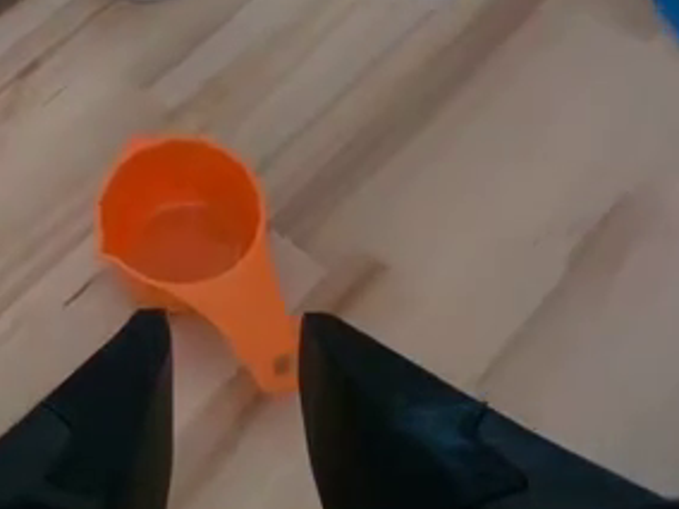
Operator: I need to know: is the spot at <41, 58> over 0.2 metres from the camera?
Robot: Yep.
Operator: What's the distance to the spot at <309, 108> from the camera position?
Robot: 48.1 centimetres.
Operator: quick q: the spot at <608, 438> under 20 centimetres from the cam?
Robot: Nope.
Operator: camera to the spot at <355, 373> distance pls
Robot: 8.7 centimetres.
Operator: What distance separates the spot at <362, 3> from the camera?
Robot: 52.3 centimetres.
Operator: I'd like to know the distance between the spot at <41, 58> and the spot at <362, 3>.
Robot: 21.5 centimetres.
